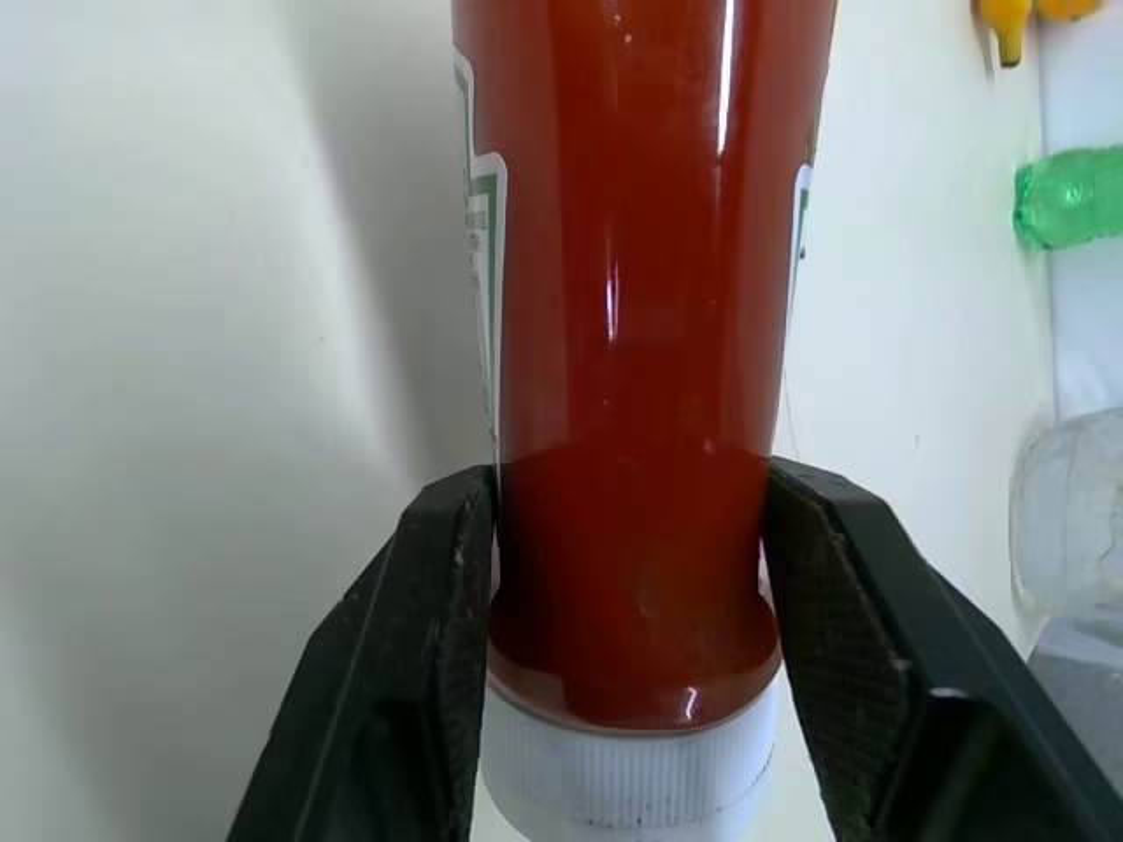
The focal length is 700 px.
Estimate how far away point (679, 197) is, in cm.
7.2
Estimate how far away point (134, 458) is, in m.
0.100
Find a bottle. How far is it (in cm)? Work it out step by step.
Position in the image: (1065, 193)
Edges: (1068, 151), (1068, 246)
Apparent size = 246 − 151 = 95 px
True size ≈ 6.1 cm
Distance = focal length × true size ÷ apparent size = 700 × 6.1 ÷ 95 = 44.9 cm
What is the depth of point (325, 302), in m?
0.122
